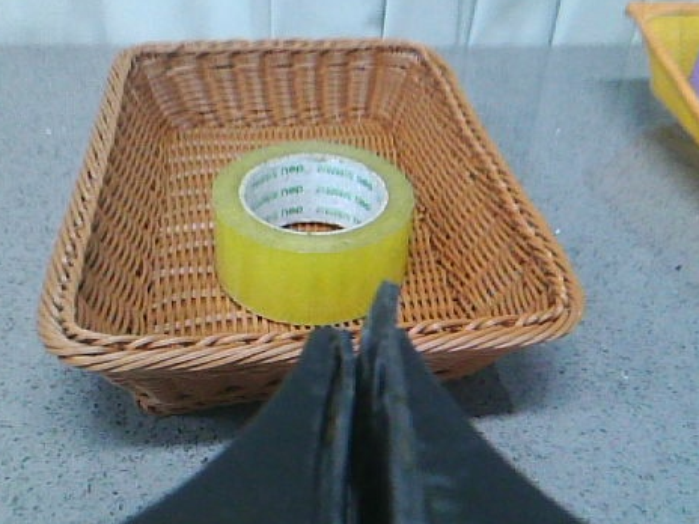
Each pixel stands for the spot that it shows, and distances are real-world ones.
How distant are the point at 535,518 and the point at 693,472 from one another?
321mm

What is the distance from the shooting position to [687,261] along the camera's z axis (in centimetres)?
47.8

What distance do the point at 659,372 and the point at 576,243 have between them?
0.385 feet

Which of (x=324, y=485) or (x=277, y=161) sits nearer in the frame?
(x=324, y=485)

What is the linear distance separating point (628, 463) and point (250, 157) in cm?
25.4

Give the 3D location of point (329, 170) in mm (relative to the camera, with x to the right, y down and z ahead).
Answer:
(-12, -54, 434)

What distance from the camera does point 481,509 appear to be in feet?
0.228

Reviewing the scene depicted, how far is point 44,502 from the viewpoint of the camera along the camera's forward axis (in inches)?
12.64

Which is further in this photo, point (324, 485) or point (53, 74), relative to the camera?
point (53, 74)

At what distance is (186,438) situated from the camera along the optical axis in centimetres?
34.9

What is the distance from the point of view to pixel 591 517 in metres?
0.325

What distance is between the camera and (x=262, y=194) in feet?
1.403

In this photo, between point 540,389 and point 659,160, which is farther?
point 659,160

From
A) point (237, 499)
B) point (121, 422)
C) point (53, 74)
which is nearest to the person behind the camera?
point (237, 499)

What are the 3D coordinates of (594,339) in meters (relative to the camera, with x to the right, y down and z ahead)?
(0.137, 0.043, 0.416)

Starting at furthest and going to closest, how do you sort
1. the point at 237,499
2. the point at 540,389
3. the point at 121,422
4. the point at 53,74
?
the point at 53,74 → the point at 540,389 → the point at 121,422 → the point at 237,499

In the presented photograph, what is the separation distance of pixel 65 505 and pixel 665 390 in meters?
0.291

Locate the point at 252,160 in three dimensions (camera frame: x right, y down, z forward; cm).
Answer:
(-5.6, -5.9, 42.4)

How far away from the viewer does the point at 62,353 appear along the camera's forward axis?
297mm

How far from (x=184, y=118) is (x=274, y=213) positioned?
0.170 metres

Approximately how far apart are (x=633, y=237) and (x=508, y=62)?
31.2cm

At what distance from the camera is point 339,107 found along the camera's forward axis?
0.586m

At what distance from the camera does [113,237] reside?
40.3 cm
